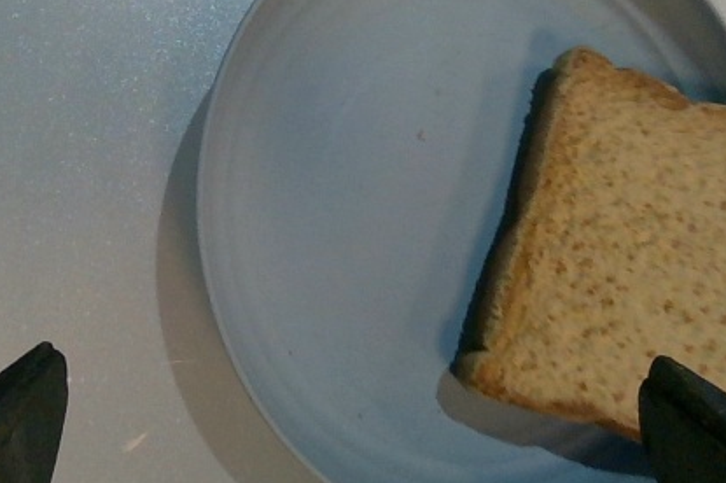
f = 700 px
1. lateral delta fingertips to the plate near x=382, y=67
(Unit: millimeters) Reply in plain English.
Seen from the wrist camera, the plate near x=382, y=67 is offset from the fingertips by 21mm right.
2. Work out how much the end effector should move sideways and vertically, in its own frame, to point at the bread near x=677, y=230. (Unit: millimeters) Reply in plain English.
The sideways and vertical offset from the gripper's axis to the bread near x=677, y=230 is 107mm right and 34mm down.
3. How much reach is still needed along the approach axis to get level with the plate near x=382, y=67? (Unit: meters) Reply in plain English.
Only counting the approach direction, the plate near x=382, y=67 is forward of the fingertip plane by 0.134m.
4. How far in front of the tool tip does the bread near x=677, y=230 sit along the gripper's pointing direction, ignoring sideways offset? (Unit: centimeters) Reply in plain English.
The bread near x=677, y=230 lies ahead of the gripper tips, along the gripper axis, by 9.9cm.
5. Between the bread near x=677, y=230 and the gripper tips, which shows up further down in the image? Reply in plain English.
The gripper tips are further down in the image.
